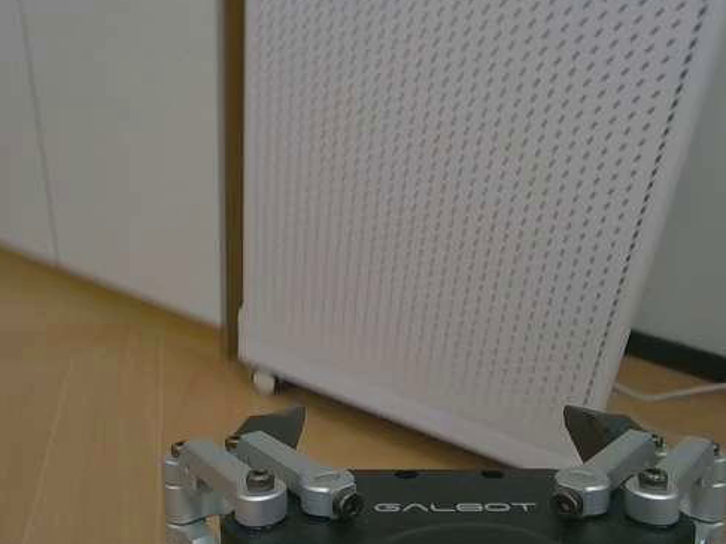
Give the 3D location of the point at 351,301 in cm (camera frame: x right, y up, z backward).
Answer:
(-1.5, -4.2, -81.6)

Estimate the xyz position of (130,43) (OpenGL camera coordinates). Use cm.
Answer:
(-33.2, 32.7, -87.2)

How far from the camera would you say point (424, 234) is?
0.73 meters

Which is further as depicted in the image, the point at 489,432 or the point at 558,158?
the point at 489,432

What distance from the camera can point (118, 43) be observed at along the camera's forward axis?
34.75 inches

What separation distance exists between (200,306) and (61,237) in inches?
12.77

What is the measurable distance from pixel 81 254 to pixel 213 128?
0.43m

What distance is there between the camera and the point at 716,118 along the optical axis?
948 mm

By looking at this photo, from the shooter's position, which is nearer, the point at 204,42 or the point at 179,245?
the point at 204,42

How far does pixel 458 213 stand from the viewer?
2.288ft

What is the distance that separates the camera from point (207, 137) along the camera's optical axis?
864mm

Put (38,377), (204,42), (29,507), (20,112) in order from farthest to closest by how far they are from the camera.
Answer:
(20,112) → (38,377) → (204,42) → (29,507)

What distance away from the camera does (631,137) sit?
580 millimetres

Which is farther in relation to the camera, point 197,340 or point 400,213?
point 197,340

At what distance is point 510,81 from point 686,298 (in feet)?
2.27

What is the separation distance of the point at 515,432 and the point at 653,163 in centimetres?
38.3

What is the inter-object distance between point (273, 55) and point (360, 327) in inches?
14.60

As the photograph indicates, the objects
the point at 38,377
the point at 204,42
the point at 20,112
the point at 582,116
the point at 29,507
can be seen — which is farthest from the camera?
the point at 20,112

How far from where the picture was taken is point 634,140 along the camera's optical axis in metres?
0.58

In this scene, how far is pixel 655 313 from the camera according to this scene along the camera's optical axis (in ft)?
3.64

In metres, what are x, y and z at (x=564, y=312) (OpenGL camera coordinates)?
(0.237, -0.048, -0.674)

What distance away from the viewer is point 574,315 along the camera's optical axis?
67.0 centimetres

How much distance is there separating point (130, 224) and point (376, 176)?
490 millimetres
